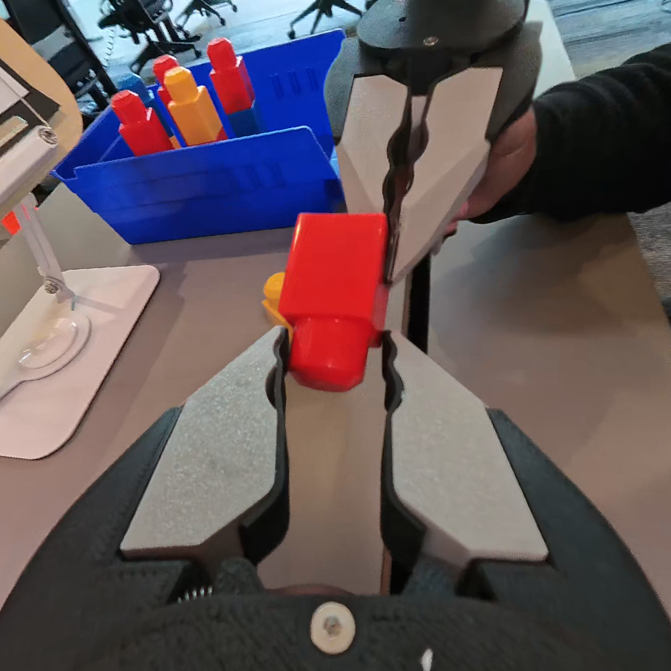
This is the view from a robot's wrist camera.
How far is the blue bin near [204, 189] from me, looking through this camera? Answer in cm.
approximately 38.9 cm
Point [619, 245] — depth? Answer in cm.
approximately 30.4 cm
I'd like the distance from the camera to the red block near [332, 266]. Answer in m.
approximately 0.129 m
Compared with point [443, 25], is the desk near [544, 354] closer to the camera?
no
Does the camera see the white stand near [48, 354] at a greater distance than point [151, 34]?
no
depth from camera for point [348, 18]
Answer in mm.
approximately 3167 mm
